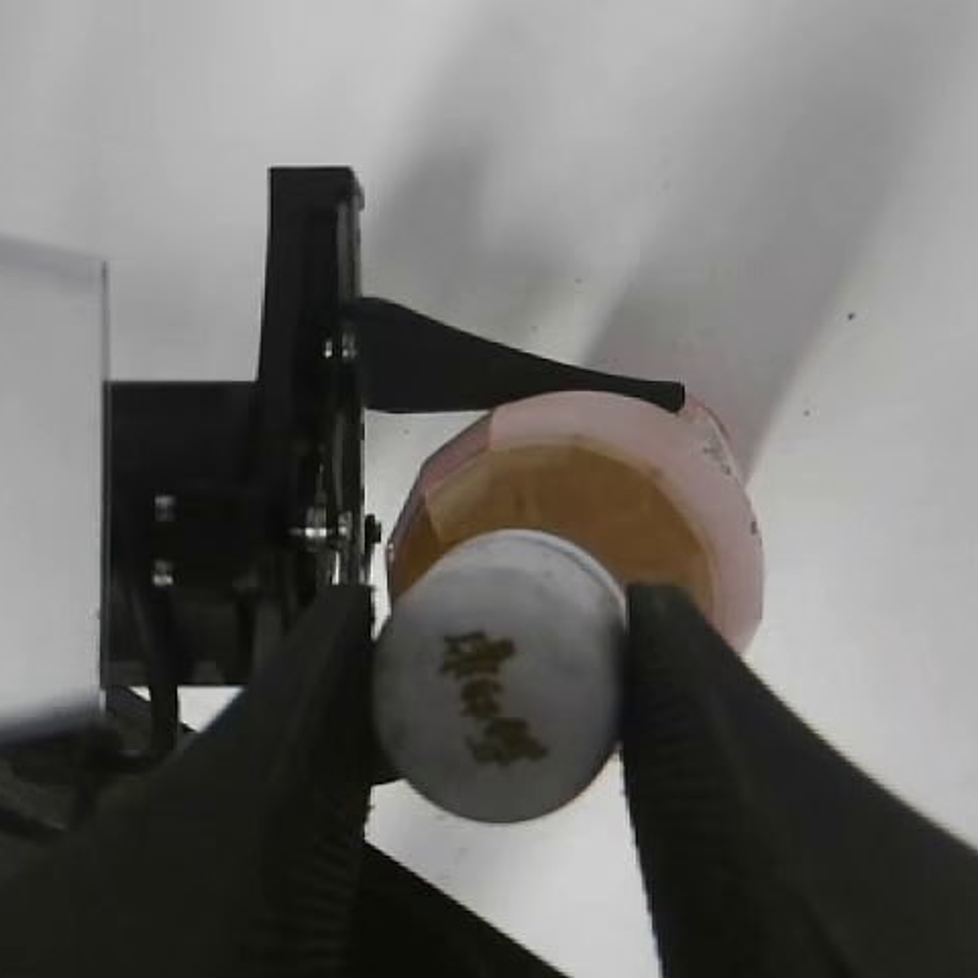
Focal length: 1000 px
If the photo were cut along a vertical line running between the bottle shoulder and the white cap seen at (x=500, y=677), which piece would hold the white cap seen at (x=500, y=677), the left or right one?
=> Left
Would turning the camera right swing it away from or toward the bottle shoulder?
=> Toward
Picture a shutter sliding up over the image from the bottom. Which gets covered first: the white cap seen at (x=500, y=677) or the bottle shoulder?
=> The white cap
